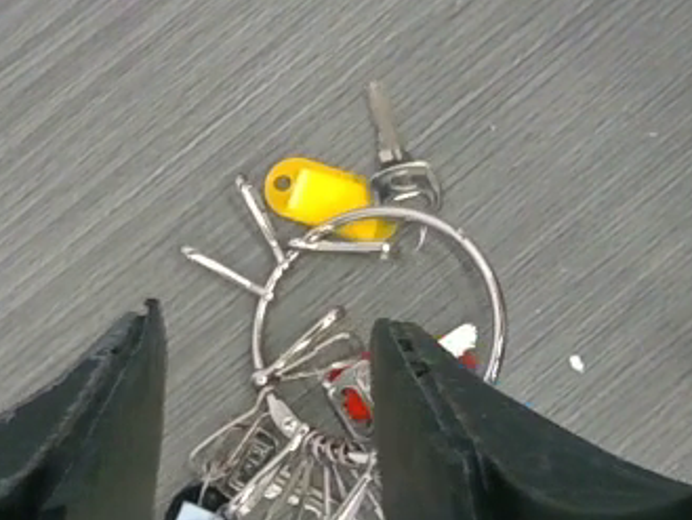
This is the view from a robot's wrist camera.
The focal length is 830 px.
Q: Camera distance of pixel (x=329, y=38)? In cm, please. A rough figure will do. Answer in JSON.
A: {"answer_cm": 30}
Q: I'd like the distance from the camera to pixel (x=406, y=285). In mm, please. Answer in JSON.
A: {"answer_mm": 280}
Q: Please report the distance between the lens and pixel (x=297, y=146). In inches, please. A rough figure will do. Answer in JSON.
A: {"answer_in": 12}
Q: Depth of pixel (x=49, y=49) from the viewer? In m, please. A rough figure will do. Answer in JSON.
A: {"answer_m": 0.31}
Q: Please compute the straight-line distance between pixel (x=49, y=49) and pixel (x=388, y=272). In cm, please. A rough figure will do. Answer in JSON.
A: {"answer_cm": 16}
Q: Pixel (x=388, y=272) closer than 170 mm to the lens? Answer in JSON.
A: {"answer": false}
